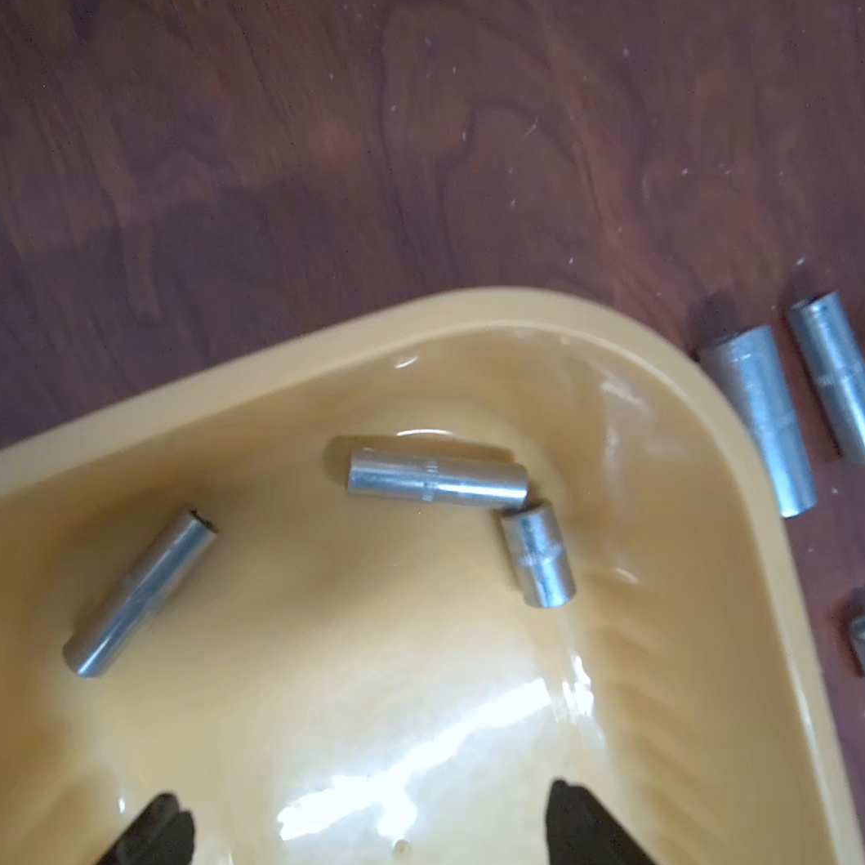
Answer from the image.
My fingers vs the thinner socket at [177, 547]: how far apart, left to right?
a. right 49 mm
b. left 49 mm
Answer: b. left 49 mm
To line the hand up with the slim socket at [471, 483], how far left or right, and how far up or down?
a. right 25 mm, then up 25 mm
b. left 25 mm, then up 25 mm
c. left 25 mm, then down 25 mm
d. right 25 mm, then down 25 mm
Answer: a. right 25 mm, then up 25 mm
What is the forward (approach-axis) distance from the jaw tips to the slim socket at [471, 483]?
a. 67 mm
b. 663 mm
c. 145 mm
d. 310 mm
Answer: a. 67 mm
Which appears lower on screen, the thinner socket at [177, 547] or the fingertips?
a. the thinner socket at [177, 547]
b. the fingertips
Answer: b. the fingertips
